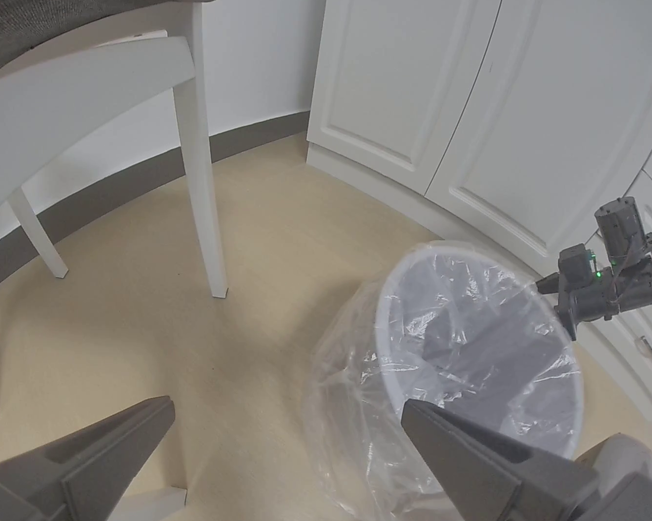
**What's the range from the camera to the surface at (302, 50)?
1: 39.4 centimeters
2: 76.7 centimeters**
2

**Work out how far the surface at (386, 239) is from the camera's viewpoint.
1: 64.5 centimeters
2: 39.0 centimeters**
1

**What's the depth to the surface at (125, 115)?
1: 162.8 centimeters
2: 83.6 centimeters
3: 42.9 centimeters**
3

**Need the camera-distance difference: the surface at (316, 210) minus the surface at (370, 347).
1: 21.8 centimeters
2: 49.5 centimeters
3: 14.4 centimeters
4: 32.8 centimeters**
2

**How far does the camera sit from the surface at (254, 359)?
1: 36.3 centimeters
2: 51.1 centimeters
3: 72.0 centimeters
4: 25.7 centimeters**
1

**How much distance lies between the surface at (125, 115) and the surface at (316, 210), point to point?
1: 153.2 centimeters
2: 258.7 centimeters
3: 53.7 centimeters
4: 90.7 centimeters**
3

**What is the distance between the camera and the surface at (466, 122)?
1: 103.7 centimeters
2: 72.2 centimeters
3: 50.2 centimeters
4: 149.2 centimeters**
3

